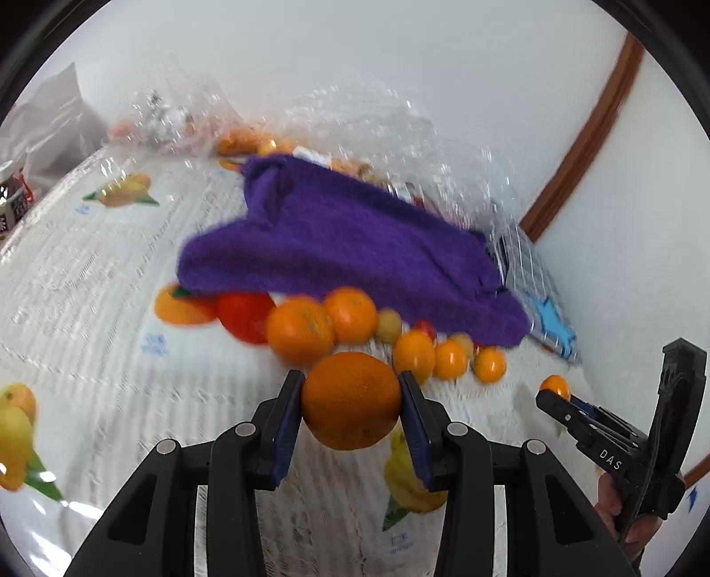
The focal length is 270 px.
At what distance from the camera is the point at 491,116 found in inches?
17.04

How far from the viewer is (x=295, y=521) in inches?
3.78

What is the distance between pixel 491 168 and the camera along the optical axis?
14.24 inches

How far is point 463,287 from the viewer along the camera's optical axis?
330 millimetres

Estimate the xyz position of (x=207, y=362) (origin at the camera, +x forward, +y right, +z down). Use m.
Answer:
(0.134, -0.079, 0.030)

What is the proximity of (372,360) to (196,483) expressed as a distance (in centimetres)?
8.0

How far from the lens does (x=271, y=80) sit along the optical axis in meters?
0.326

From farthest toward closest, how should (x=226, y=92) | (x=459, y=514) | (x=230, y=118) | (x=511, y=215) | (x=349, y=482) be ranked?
(x=511, y=215), (x=226, y=92), (x=230, y=118), (x=349, y=482), (x=459, y=514)

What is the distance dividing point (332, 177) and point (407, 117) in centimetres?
23.9

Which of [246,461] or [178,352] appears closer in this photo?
[246,461]

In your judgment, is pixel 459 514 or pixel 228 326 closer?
pixel 459 514

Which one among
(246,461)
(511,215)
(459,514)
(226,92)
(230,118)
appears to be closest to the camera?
(459,514)

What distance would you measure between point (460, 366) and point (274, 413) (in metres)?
0.161

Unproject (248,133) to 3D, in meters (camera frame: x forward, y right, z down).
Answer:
(0.335, -0.155, -0.266)

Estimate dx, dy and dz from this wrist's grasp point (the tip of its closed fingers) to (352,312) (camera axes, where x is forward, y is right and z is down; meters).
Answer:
(0.047, 0.002, -0.032)

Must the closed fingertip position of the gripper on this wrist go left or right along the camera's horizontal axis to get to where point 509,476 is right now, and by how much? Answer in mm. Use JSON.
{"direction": "right", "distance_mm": 47}

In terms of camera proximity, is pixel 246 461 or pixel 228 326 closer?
pixel 246 461

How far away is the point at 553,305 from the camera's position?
1.485ft

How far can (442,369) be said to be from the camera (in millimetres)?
198

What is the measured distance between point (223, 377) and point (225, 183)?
23.4cm

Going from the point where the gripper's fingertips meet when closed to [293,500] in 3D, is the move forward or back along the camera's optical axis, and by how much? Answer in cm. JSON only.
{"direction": "back", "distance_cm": 2.6}

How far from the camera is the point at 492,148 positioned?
49.7 centimetres

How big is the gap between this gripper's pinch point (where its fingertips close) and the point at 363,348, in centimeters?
6.7

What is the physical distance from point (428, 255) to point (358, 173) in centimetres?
17.6

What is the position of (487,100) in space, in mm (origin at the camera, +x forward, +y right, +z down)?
(403, 293, -445)

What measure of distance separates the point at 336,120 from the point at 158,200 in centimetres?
31.4

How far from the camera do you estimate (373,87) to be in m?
0.371
